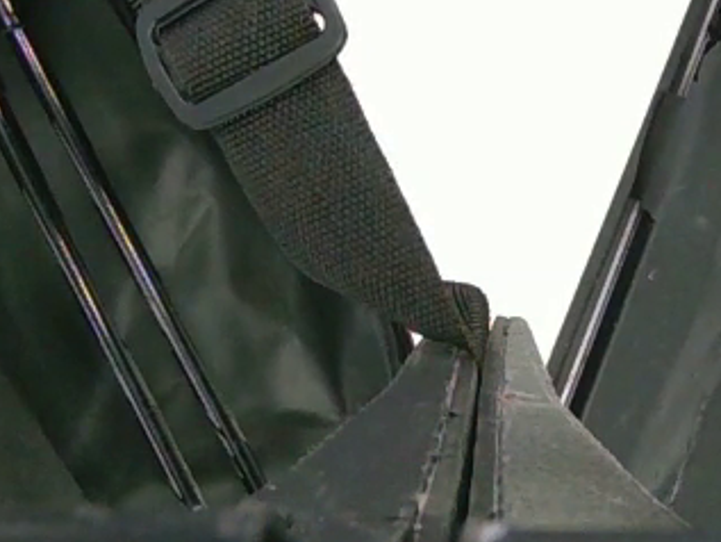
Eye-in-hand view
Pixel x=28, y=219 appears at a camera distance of 34.0 centimeters.
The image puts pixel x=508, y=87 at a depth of 41.0 centimeters.
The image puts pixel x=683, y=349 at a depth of 45.0 centimeters.
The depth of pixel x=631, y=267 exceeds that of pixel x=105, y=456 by 7.9 centimeters.
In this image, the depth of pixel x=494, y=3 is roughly 40.5 centimeters.
